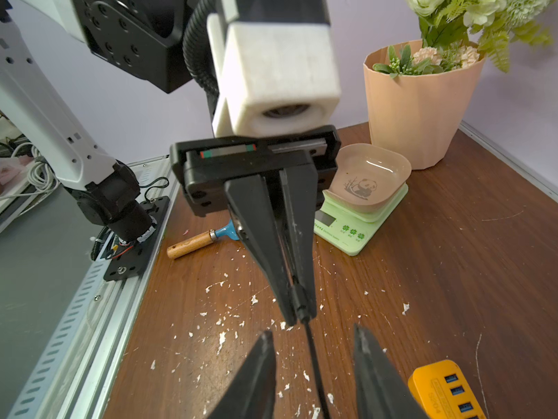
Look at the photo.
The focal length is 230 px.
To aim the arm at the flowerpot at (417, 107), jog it 173 mm right and 58 mm up.
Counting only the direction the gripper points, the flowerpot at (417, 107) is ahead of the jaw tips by 355 mm.
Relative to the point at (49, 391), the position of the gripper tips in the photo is higher.
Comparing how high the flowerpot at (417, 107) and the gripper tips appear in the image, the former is higher.
